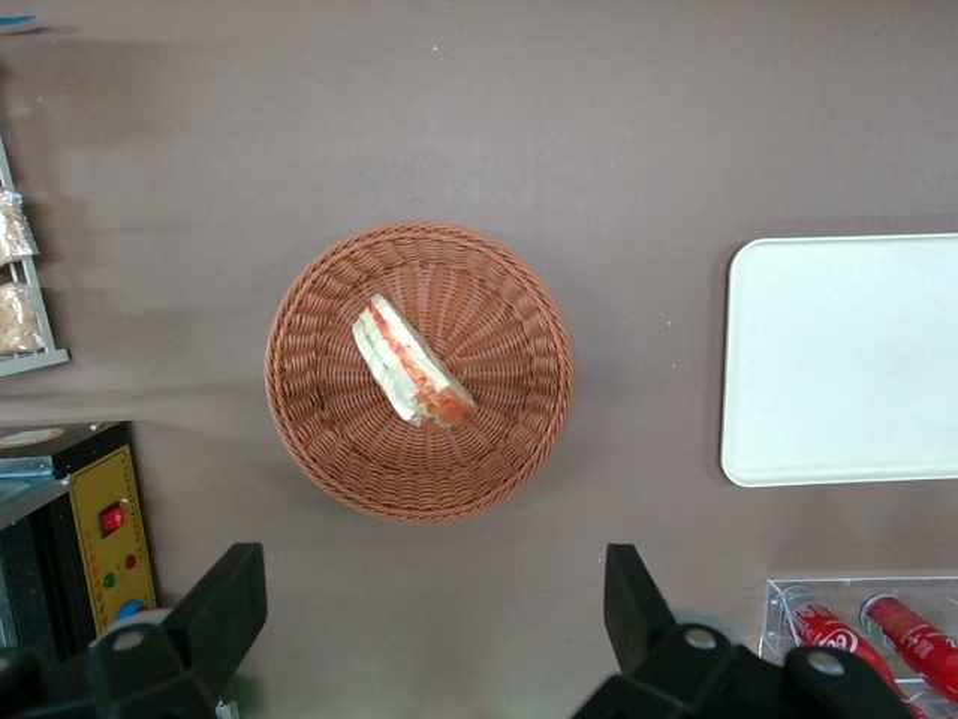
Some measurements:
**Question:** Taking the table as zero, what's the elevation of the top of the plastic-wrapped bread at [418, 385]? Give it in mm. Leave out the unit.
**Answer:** 133

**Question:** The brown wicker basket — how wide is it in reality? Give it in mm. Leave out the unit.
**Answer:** 289

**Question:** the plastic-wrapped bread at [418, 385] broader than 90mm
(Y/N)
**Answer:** N.

